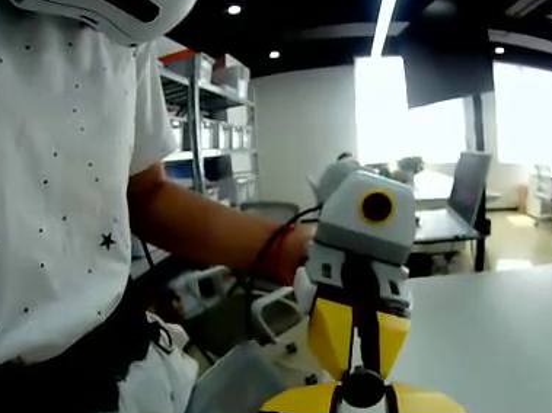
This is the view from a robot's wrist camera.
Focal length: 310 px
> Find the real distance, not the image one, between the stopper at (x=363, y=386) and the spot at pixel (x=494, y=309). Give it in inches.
25.3 in
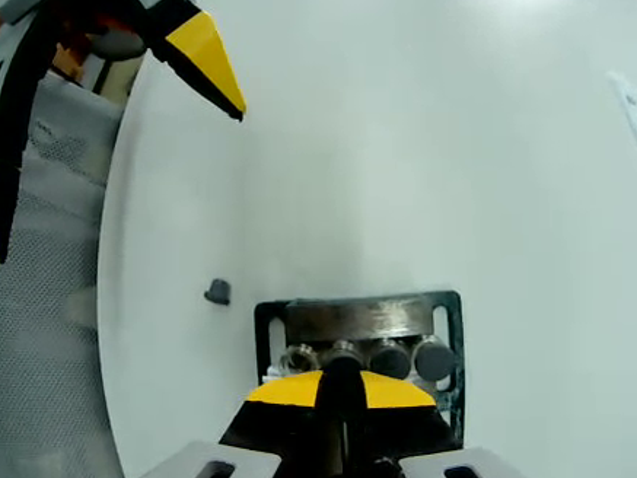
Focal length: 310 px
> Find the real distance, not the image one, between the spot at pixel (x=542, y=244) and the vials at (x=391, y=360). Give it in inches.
6.3 in
